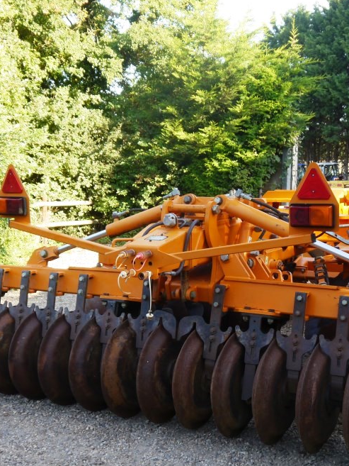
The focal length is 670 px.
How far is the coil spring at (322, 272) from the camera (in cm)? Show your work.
Endpoints: (318, 256), (322, 284)
Physical size: about 20.0 cm
Size in pixels = sqrt((322 - 318)^2 + (284 - 256)^2) = 28 px
Depth = focal length * physical size / size in pixels = 670 * 20.0 / 28 = 478.6 cm
